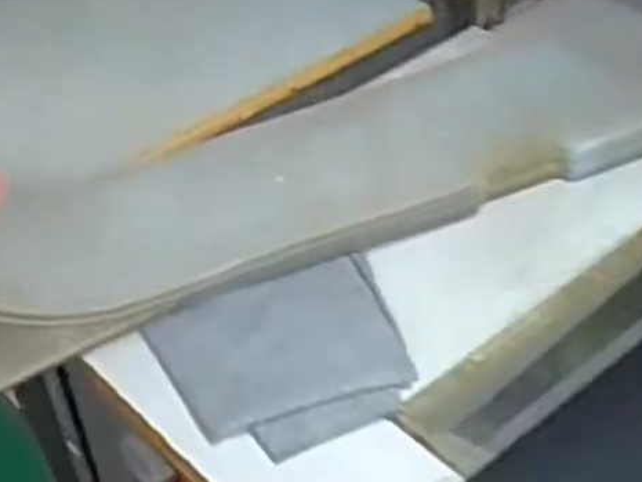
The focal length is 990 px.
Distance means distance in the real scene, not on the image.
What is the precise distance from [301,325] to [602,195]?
0.20 m

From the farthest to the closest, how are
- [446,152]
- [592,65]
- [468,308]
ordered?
1. [592,65]
2. [446,152]
3. [468,308]

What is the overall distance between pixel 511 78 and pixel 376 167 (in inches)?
4.88

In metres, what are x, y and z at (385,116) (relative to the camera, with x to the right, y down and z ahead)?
(0.036, -0.070, 0.580)

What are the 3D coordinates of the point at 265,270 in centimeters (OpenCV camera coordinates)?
(-2.9, 1.5, 50.3)

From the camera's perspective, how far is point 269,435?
427 millimetres

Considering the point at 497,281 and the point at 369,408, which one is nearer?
the point at 369,408

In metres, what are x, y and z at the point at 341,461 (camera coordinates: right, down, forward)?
(0.008, 0.094, 0.421)

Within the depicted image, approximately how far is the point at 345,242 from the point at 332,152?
0.06m

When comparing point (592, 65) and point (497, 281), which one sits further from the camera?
point (592, 65)

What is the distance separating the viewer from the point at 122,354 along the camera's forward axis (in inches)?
18.39

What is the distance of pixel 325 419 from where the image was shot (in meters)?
0.43

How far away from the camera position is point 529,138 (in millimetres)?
565

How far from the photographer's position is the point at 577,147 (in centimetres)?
57.1

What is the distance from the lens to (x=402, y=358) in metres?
0.46

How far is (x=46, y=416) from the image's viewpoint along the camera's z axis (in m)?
0.59

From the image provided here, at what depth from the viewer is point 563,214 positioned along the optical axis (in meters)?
0.55

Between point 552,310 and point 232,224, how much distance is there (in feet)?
0.54

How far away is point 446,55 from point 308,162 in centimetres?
16.7

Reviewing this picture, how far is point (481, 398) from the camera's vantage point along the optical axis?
452 millimetres

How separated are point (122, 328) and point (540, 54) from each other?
13.21 inches

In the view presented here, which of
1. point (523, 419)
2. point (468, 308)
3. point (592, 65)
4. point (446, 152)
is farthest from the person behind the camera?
point (592, 65)

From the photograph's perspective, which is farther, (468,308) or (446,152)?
(446,152)
